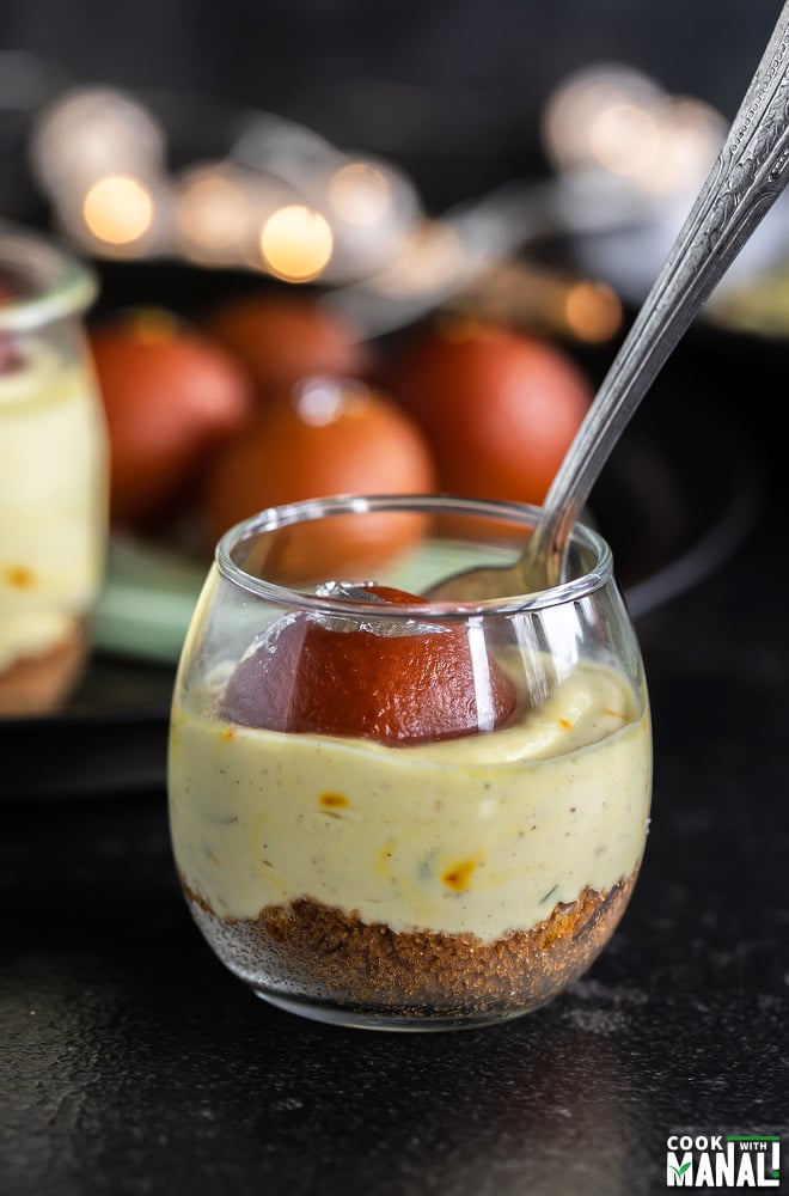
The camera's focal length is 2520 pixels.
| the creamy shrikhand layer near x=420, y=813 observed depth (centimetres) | 32 |
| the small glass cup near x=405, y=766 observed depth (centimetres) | 32 |
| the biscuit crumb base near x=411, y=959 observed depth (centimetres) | 33 |
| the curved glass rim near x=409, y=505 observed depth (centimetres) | 36 |
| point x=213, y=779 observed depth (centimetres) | 33 |
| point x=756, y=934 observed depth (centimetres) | 38 |
